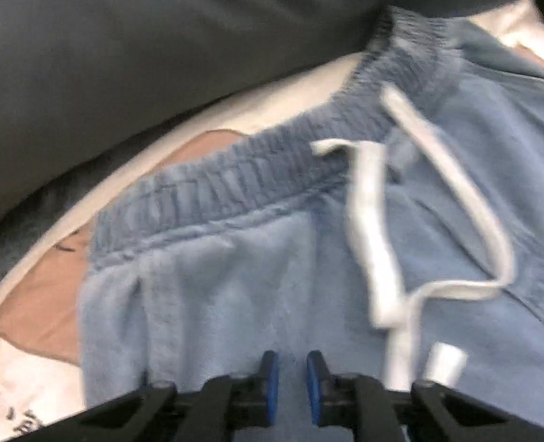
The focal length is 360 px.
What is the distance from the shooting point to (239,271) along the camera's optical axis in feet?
0.51

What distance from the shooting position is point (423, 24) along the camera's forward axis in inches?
8.69

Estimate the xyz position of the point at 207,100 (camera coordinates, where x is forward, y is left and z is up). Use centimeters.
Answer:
(22.6, 4.4, 8.2)

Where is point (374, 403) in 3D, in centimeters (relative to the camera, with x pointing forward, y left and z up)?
(7.7, -2.6, -4.6)

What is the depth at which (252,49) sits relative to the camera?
205mm

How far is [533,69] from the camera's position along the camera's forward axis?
0.703ft

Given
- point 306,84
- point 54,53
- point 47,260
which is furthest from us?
point 306,84

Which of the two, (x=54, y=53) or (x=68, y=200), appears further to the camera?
(x=68, y=200)

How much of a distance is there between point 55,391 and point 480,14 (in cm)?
42.3

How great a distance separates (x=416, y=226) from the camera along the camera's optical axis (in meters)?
0.17

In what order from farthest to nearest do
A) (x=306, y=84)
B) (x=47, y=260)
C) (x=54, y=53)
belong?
(x=306, y=84), (x=47, y=260), (x=54, y=53)

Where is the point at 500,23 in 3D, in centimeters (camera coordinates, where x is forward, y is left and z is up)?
(23.8, -20.7, 19.7)

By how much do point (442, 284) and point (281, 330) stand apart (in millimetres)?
79

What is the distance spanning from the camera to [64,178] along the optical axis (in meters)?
0.22

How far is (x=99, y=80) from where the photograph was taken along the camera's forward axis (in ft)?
0.54

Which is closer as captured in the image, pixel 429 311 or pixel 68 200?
pixel 429 311

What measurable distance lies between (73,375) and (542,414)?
9.74 inches

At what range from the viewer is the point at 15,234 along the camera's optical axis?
19.9 centimetres

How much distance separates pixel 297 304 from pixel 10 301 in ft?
0.56

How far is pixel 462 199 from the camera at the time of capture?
0.556 ft

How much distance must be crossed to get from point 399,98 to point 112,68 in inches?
6.39

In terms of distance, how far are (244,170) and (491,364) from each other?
15.6cm

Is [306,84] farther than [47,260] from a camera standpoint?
Yes
